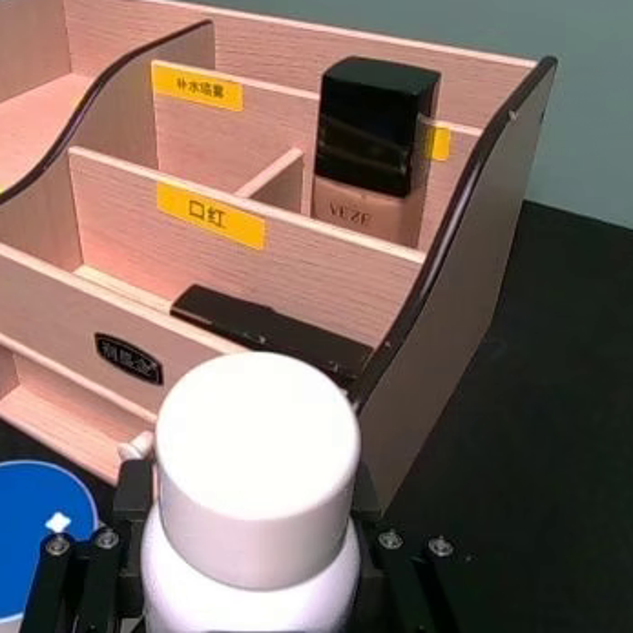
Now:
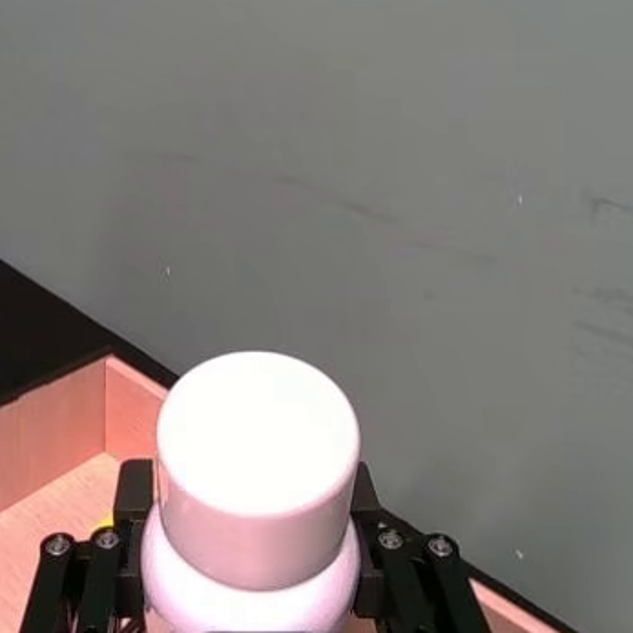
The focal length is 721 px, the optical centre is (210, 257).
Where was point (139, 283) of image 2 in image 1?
hidden
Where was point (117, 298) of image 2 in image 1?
hidden
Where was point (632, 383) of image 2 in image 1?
out of view
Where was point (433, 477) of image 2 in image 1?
hidden
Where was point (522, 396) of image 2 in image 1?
[395, 0]
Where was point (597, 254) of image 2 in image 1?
out of view
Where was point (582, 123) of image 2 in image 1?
out of view
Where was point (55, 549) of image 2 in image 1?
on the gripper
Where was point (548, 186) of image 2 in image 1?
out of view
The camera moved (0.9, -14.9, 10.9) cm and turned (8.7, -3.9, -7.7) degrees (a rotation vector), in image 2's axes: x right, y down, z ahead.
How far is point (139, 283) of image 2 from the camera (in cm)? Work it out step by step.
In image 1: hidden, so can't triangulate
Estimated depth ≈ 57.4 cm
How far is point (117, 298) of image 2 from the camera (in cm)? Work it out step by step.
In image 1: hidden, so can't triangulate
Estimated depth ≈ 60.1 cm
